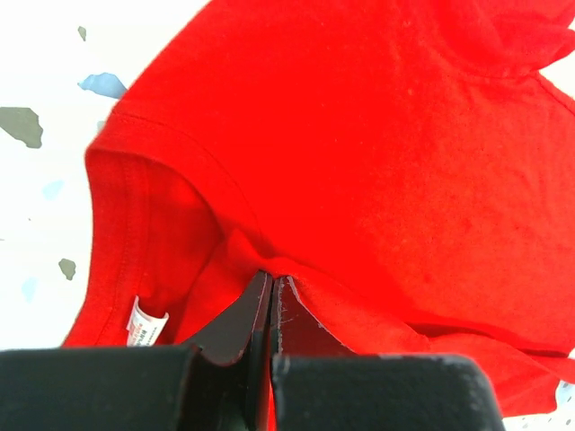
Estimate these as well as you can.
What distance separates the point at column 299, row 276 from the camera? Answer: 23.0 cm
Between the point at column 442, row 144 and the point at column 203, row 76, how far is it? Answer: 18.0 cm
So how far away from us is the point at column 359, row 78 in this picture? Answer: 21.4 cm
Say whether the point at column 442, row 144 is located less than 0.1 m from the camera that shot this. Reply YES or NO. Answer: NO
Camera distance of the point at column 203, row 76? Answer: 17.3 cm
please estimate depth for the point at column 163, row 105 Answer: 16.7 cm
